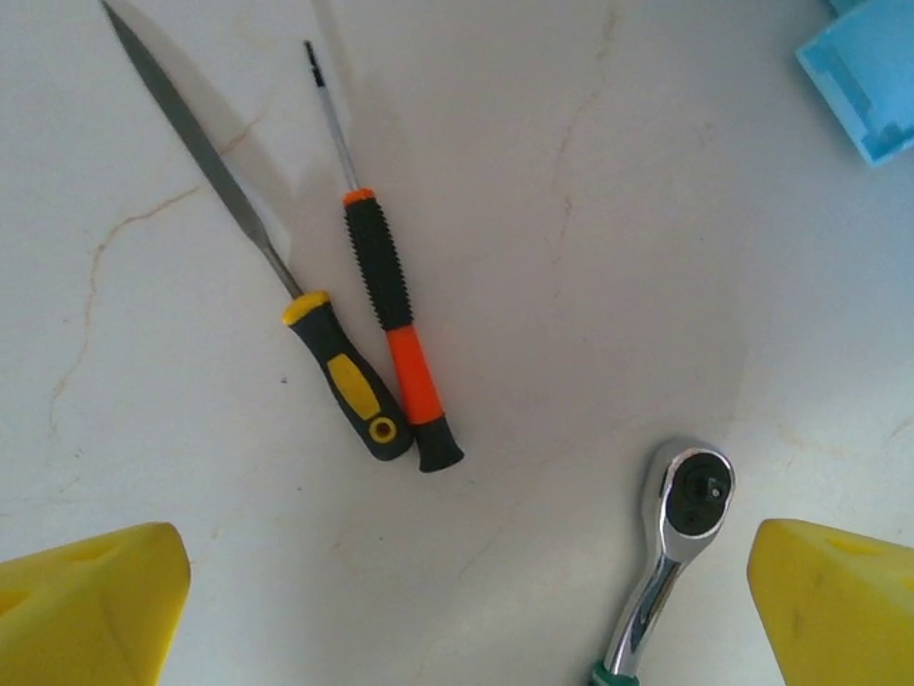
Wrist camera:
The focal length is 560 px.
In this image, is the ratchet less than 5 cm from the tips of the fingers? (yes/no) No.
Which way, and how far, should the hand shift sideways to be centered on the case? Right 12.8 cm.
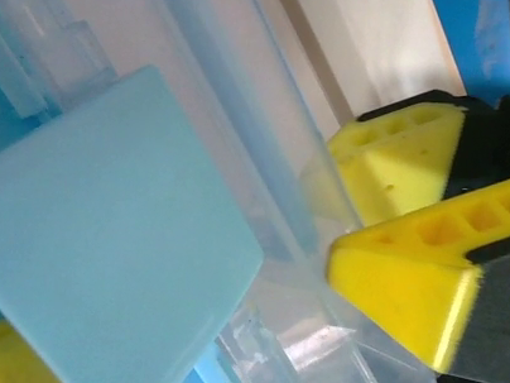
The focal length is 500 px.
In this image, is the blue latch near column 91, row 249 less than 7 cm from the tips of the fingers? (yes/no) Yes.
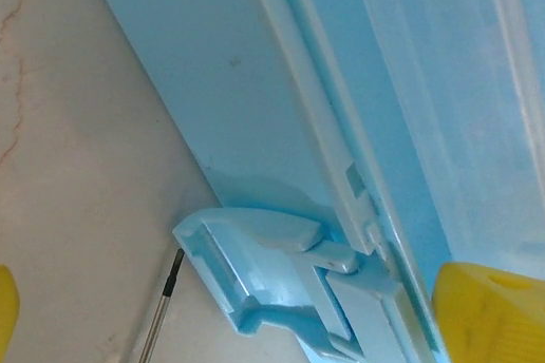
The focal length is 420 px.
In this image, is the thin screwdriver shaft near column 154, row 327 less than 8.4 cm from the tips of the fingers? (yes/no) Yes.
